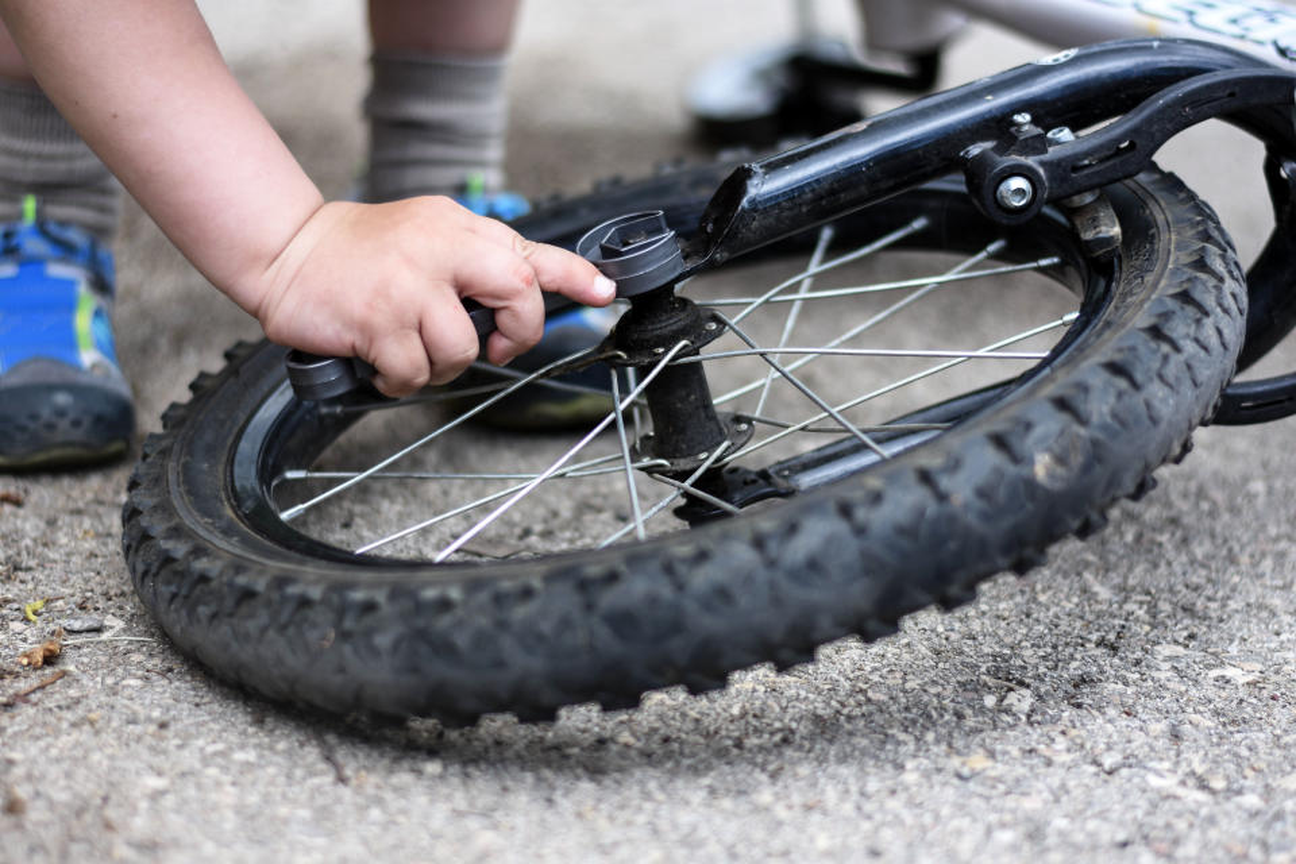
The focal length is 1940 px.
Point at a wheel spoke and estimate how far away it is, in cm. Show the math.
Position in the image: (868, 354)
Edge pixels: (671, 365), (1046, 354)
Size in pixels = √((1046 − 671)² + (365 − 354)²) = 375 px
Real size ≈ 13.2 cm
Distance from the camera = focal length × real size ÷ size in pixels = 1940 × 13.2 ÷ 375 = 68.3 cm
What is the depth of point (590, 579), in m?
0.592
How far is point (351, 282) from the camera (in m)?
0.667
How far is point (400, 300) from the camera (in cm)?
66.3
